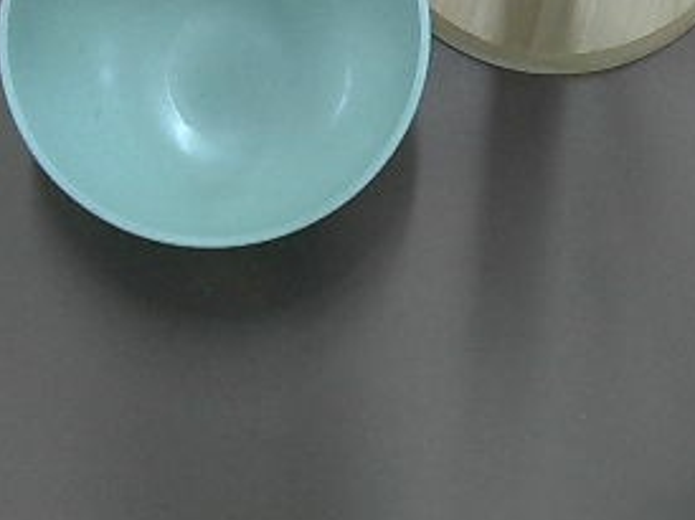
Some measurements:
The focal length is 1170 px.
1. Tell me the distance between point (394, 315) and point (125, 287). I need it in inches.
3.8 inches
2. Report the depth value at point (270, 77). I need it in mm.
413 millimeters
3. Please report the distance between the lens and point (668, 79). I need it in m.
0.414 meters
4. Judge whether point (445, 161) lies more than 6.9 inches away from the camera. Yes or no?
yes
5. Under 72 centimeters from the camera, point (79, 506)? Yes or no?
yes
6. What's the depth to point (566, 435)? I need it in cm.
40.9 centimeters
